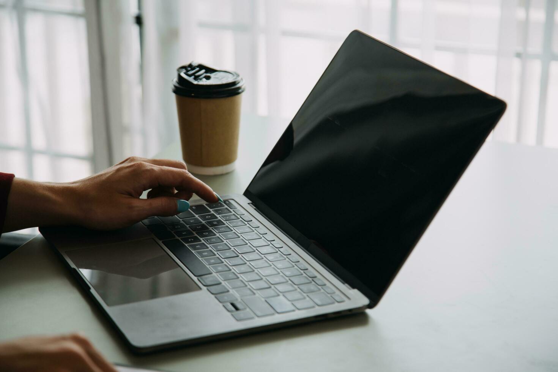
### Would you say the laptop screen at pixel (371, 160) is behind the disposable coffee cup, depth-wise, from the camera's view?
no

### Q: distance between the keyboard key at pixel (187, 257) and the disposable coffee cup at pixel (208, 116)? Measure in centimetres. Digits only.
26.1

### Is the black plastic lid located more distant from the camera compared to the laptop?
yes

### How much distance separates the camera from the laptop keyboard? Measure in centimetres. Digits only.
81.8

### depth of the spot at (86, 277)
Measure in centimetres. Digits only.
78.5

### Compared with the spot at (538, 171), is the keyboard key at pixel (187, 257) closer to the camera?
yes

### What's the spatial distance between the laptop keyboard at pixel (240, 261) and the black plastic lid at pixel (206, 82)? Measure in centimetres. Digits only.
29.1

